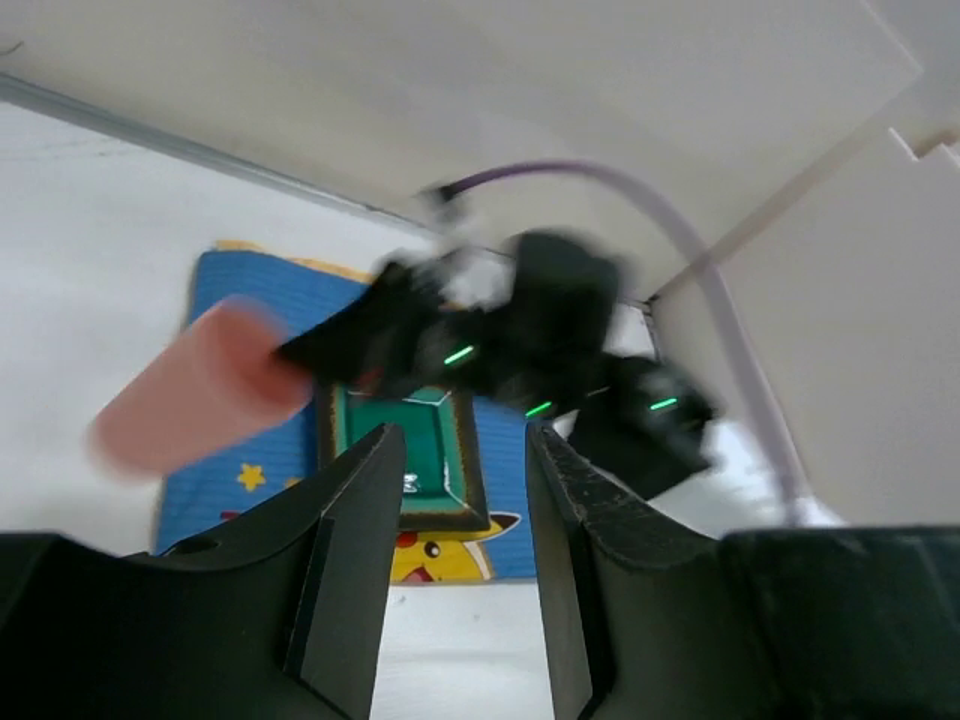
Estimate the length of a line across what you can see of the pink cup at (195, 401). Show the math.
Real size ≈ 7.2 cm
Endpoints: (166, 349), (222, 447)
Size in pixels = √((222 − 166)² + (447 − 349)²) = 113 px
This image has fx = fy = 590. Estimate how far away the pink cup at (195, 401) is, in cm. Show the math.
Distance = focal length × real size ÷ size in pixels = 590 × 7.2 ÷ 113 = 37.6 cm
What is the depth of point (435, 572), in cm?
63.1
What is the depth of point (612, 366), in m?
0.353
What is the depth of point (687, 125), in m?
0.821
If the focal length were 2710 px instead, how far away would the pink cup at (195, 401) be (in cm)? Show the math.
Distance = focal length × real size ÷ size in pixels = 2710 × 7.2 ÷ 113 = 172.7 cm
